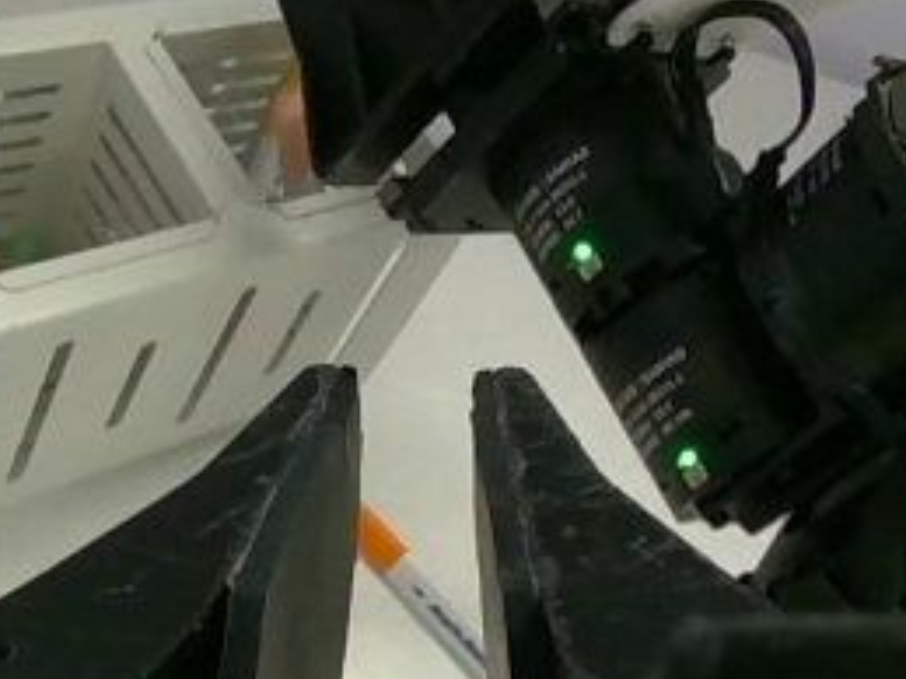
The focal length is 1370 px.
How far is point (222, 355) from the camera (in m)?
0.451
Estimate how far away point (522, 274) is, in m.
0.633
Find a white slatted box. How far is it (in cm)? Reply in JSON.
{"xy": [8, 316], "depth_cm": 35.7}
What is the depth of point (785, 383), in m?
0.307
